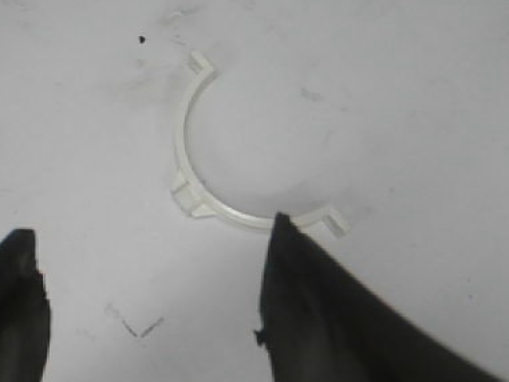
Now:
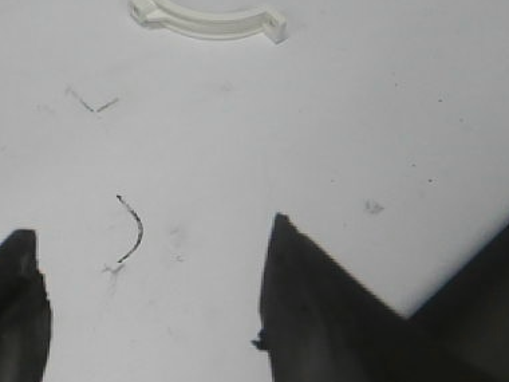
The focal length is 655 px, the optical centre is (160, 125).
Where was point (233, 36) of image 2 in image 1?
hidden
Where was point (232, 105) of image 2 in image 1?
hidden
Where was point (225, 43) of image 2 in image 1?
hidden
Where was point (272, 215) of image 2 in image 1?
out of view
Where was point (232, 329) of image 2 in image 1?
out of view
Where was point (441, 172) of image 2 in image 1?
out of view
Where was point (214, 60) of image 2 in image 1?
hidden
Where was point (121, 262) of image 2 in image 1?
out of view
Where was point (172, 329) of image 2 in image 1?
out of view
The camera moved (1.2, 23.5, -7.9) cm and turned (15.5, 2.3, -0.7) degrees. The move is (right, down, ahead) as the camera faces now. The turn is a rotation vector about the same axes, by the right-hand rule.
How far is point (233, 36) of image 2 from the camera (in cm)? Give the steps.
In image 1: hidden, so can't triangulate
Depth ≈ 45.4 cm
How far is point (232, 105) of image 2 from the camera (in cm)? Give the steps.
In image 1: hidden, so can't triangulate
Depth ≈ 42.6 cm
